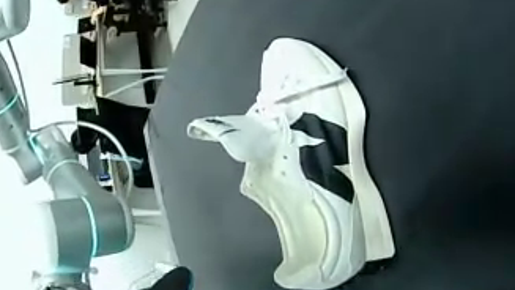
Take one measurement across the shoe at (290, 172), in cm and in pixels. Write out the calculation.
Physical size: about 13.8 cm
Edges: (249, 197), (363, 129)
Size in the image = sqrt((363 - 249)^2 + (197 - 129)^2) = 133 px
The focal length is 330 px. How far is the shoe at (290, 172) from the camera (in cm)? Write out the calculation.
Depth = focal length * physical size / size in the image = 330 * 13.8 / 133 = 34.2 cm
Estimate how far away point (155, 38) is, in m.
3.51
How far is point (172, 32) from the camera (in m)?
3.00
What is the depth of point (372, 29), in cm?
31.1
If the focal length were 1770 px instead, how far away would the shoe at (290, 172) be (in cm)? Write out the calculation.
Depth = focal length * physical size / size in the image = 1770 * 13.8 / 133 = 183.7 cm
